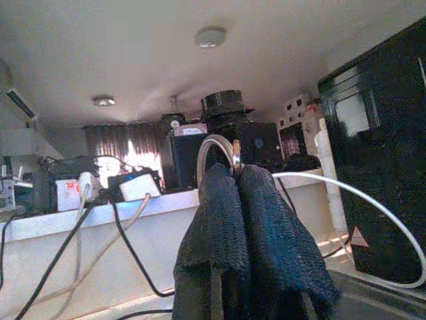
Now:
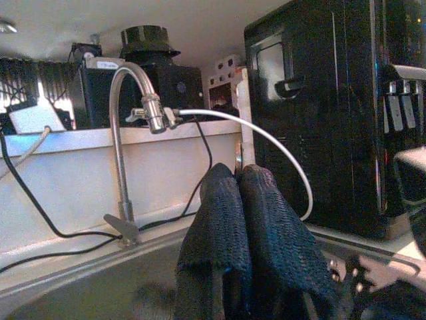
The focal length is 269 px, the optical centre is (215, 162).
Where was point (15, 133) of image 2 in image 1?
[123, 200]
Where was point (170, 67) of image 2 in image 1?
[246, 125]
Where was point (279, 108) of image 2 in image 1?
[366, 158]
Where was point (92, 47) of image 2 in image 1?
[177, 115]
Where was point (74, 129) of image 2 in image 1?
[168, 193]
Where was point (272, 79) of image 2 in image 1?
[355, 128]
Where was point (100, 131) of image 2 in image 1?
[190, 193]
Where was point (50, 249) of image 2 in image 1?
[150, 305]
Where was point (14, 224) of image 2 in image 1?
[121, 281]
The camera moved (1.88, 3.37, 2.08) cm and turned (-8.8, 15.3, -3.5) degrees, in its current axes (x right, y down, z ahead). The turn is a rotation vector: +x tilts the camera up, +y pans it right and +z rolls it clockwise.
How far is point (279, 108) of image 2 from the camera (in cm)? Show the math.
Match in image 1: (366, 158)
Lens distortion: small
Corrected for the turn = (366, 158) rotated by (8.8, -15.3, 3.5) degrees = (284, 125)
Disparity in y = 125 − 108 = 17 px
Pixels from centre = 125 − 162 = -37 px
Depth = (focal length × move down − pixels from centre × move ahead) / disparity = (269 × 3.37 − (-37) × 2.08) / 17 = (906.53 − (-76.96)) / 17 = 983.49 / 17 = 57.9 cm
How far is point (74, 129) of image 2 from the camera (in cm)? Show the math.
Match in image 1: (168, 193)
Lens distortion: small
Corrected for the turn = (168, 193) rotated by (8.8, -15.3, 3.5) degrees = (88, 147)
Disparity in y = 147 − 129 = 18 px
Pixels from centre = 147 − 162 = -15 px
Depth = (focal length × move down − pixels from centre × move ahead) / disparity = (269 × 3.37 − (-15) × 2.08) / 18 = (906.53 − (-31.2)) / 18 = 937.73 / 18 = 52.1 cm
